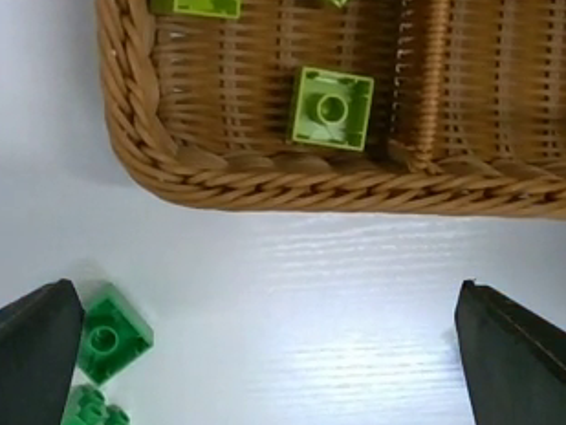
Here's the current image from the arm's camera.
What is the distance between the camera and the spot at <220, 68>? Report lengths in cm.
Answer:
32.1 cm.
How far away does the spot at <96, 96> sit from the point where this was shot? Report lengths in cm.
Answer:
31.7 cm.
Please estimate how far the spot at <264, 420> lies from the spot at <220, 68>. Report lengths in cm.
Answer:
17.5 cm.
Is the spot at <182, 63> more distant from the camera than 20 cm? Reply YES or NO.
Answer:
YES.
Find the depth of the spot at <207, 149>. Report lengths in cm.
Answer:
32.3 cm.
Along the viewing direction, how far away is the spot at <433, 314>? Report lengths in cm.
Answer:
36.6 cm.
